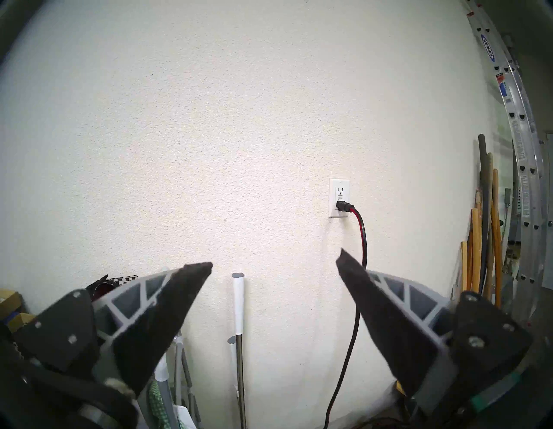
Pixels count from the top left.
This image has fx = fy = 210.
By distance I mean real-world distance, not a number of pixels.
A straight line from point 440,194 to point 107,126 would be 112 cm long.
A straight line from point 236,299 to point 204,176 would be 31 cm long.
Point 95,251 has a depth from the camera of 42 cm.
